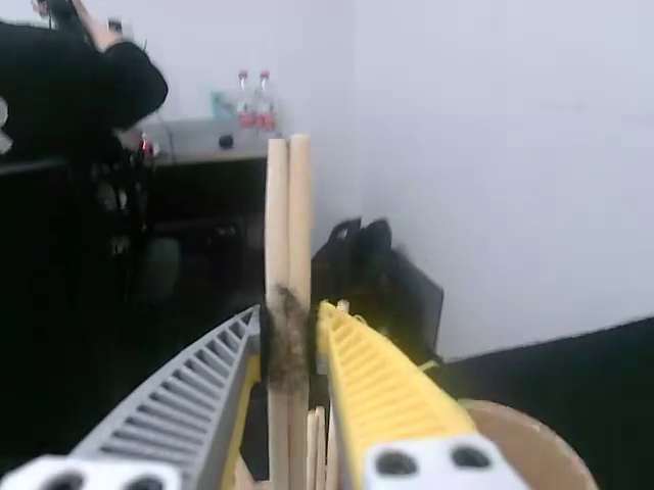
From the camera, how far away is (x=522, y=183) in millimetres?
789

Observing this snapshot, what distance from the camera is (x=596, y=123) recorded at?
659 millimetres

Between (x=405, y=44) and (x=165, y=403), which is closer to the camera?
(x=165, y=403)

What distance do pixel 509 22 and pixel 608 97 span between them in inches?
8.96

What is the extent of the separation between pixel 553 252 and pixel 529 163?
0.498 ft

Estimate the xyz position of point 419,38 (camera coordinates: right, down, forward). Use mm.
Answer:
(200, -443, 995)

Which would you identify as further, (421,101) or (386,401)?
(421,101)

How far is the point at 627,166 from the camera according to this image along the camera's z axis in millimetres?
626

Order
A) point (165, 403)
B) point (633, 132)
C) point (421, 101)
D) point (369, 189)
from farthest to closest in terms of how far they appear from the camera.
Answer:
point (369, 189) > point (421, 101) > point (633, 132) > point (165, 403)

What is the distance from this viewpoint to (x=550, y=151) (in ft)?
2.399

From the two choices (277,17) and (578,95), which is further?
(277,17)

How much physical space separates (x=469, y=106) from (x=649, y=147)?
346mm

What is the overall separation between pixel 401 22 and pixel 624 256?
703 mm

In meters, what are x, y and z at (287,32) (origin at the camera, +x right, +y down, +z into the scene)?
(-0.115, -0.630, 1.375)

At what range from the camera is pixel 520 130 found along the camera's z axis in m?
0.779

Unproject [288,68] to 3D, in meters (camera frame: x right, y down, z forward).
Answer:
(-0.115, -0.532, 1.402)

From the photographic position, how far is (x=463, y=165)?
0.917 m

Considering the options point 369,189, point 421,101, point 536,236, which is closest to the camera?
point 536,236

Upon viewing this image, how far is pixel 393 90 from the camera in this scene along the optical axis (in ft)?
3.642

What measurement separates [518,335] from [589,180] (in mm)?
312

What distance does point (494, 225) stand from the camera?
2.830 ft

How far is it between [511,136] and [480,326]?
1.245ft

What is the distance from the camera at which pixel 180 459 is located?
0.077 metres
